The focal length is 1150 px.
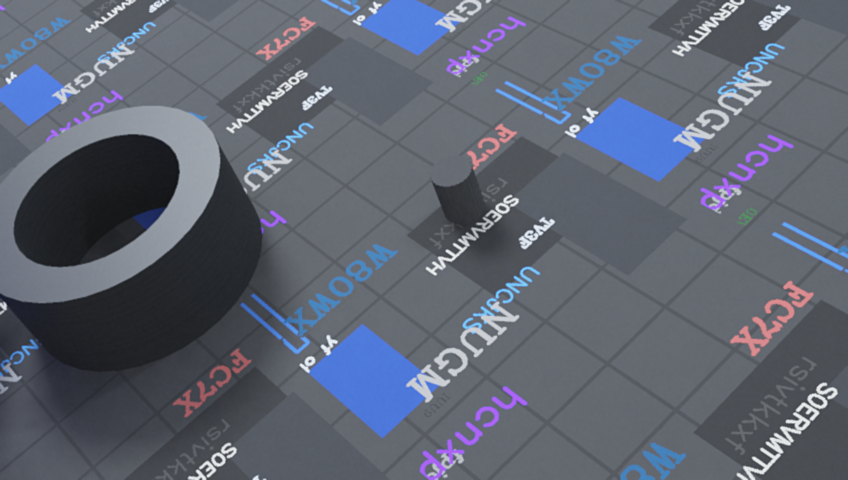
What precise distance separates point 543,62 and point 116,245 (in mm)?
218

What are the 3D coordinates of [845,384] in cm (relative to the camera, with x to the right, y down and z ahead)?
(14.2, 4.9, 38.6)

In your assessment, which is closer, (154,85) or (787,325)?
(787,325)

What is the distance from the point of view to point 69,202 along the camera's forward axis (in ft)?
1.71

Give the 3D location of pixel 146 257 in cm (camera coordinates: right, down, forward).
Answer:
(-10.9, 0.7, 45.1)

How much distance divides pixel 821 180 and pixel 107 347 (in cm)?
29.4

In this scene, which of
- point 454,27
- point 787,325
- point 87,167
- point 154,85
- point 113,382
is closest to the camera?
point 787,325

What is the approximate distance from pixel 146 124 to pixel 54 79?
0.16 meters

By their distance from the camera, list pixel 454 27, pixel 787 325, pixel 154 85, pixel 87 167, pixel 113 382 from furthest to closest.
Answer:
pixel 154 85, pixel 454 27, pixel 87 167, pixel 113 382, pixel 787 325

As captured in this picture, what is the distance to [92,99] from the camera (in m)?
0.62

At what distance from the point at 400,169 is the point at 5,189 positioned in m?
0.17

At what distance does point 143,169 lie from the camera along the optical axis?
525 millimetres

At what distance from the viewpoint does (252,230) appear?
500mm

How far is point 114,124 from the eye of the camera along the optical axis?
20.29 inches

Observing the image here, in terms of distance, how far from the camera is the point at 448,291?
46.1cm

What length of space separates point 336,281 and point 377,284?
0.02 m

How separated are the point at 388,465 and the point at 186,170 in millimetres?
155

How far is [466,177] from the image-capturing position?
467mm

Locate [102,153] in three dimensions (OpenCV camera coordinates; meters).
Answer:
(-0.145, -0.039, 0.516)

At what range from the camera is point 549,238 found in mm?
465

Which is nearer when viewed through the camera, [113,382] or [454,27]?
[113,382]

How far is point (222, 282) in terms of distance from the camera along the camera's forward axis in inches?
18.85

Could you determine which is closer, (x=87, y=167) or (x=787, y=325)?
(x=787, y=325)
